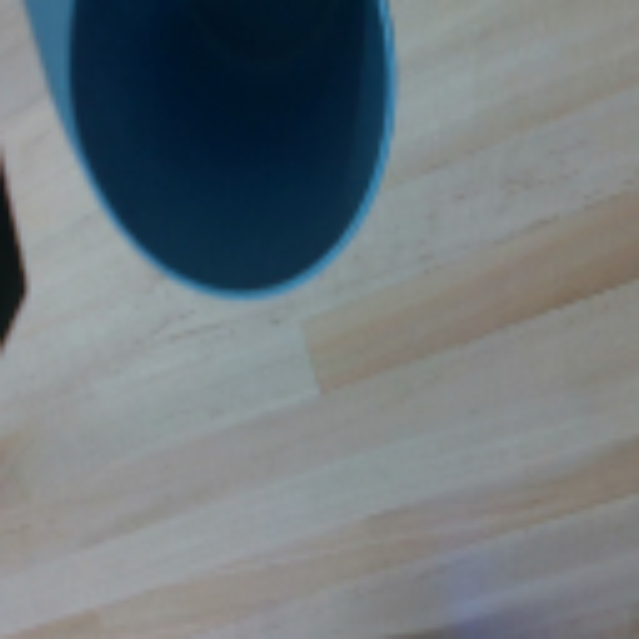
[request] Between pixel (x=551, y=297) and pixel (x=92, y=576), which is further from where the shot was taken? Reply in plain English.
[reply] From the camera's viewpoint, the farther of pixel (x=92, y=576) and pixel (x=551, y=297) is pixel (x=92, y=576).
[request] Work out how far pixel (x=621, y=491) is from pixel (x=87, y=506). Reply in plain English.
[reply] The 3D distance between pixel (x=621, y=491) and pixel (x=87, y=506) comes to 11.3 inches.
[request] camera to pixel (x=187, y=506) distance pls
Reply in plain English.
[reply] Pixel (x=187, y=506) is at a depth of 13.4 inches.
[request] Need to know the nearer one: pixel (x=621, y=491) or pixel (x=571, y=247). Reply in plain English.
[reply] Between pixel (x=621, y=491) and pixel (x=571, y=247), the one more in the foreground is pixel (x=571, y=247).
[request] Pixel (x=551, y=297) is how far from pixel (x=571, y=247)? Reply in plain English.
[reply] The actual distance between pixel (x=571, y=247) and pixel (x=551, y=297) is close to 0.8 inches.
